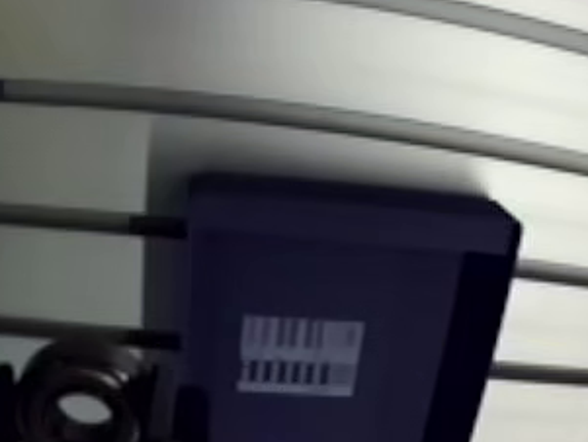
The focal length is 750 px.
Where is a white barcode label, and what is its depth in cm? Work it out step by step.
Pixel: (297, 349)
Endpoints: (240, 353), (357, 359)
Span in the image = √((357 − 240)² + (359 − 353)²) = 117 px
Real span ≈ 5.0 cm
Distance from the camera = focal length × real span ÷ span in the image = 750 × 5.0 ÷ 117 = 32.1 cm
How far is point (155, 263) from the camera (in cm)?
30.1
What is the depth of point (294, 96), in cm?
27.2
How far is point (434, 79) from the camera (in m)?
0.27
